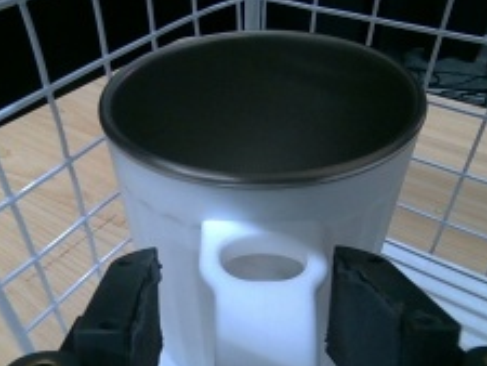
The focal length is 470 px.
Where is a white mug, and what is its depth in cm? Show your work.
Pixel: (195, 105)
Opposite edges: (179, 363), (286, 33)
Size in the image = √((286 − 179)² + (363 − 33)²) = 347 px
Actual size ≈ 12.0 cm
Depth = focal length × actual size ÷ size in the image = 470 × 12.0 ÷ 347 = 16.3 cm
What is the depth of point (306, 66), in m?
0.149
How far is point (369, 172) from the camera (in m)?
0.105
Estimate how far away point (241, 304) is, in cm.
8.2
